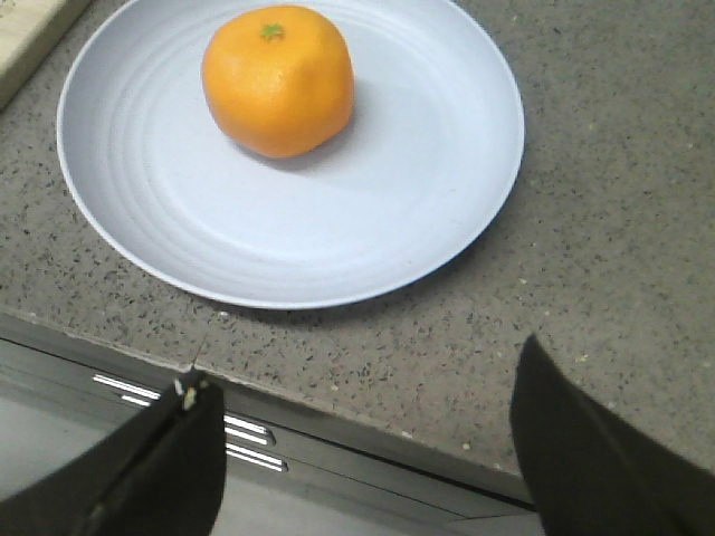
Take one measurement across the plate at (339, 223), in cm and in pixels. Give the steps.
Real size ≈ 21.7 cm
Opposite edges: (58, 154), (521, 154)
Apparent size = 521 - 58 = 463 px
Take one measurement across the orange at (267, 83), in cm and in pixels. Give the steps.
Real size ≈ 7.0 cm
Opposite edges: (207, 99), (350, 63)
Apparent size = √((350 - 207)² + (99 - 63)²) = 147 px
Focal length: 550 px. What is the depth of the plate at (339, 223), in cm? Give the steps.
Distance = focal length · real size / apparent size = 550 · 21.7 / 463 = 25.8 cm
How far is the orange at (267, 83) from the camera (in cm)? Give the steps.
Distance = focal length · real size / apparent size = 550 · 7.0 / 147 = 26.2 cm
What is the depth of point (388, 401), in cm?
23.8
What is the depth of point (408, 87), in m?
0.318
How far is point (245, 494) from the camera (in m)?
0.945
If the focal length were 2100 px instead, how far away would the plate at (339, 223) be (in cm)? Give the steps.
Distance = focal length · real size / apparent size = 2100 · 21.7 / 463 = 98.4 cm
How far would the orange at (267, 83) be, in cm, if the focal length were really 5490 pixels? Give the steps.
Distance = focal length · real size / apparent size = 5490 · 7.0 / 147 = 261.4 cm
